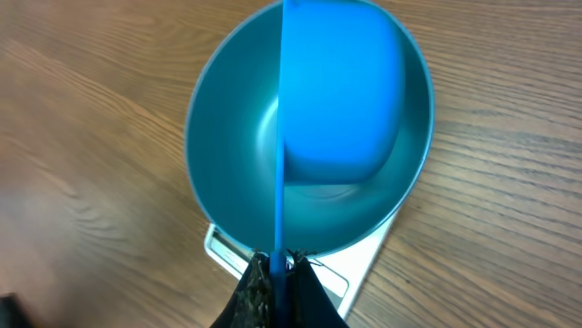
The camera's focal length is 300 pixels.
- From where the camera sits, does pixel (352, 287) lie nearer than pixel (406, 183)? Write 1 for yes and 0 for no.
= 0
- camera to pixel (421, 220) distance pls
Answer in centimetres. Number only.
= 23.4
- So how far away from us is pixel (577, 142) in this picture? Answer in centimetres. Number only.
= 19.9
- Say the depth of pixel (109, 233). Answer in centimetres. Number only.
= 39.6
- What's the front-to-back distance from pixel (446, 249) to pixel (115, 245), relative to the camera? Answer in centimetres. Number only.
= 16.4
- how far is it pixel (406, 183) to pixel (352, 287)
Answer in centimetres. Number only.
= 11.5
